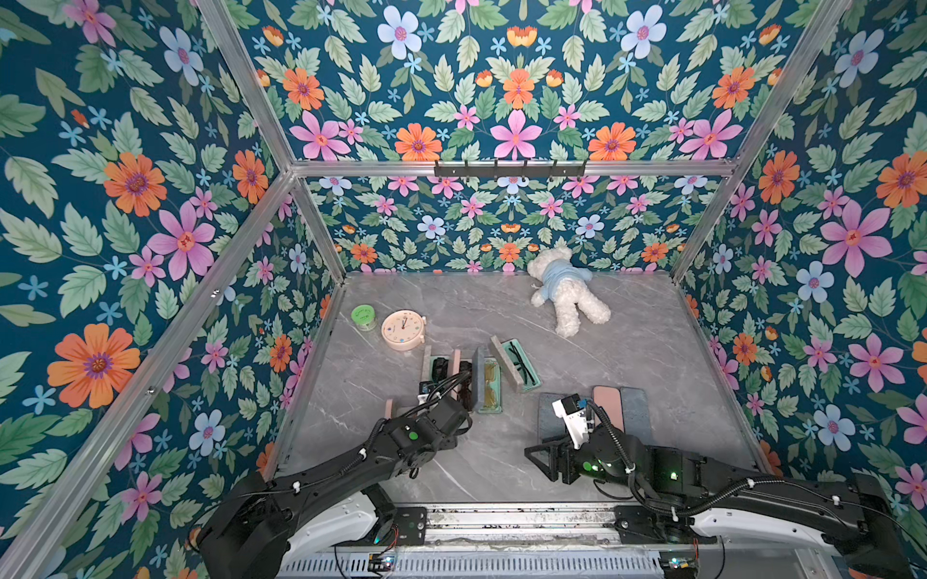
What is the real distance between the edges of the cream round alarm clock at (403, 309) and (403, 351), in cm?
13.2
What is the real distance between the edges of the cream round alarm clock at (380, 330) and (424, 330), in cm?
13.1
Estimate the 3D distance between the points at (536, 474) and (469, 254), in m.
0.707
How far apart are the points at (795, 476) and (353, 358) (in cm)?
113.4
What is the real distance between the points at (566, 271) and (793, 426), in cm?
66.5
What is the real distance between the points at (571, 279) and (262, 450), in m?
0.944
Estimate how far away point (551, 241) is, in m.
1.164
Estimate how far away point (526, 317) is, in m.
1.108
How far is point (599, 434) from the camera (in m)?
0.563
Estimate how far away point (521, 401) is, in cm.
93.6
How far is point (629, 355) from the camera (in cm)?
102.8
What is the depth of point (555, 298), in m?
1.077
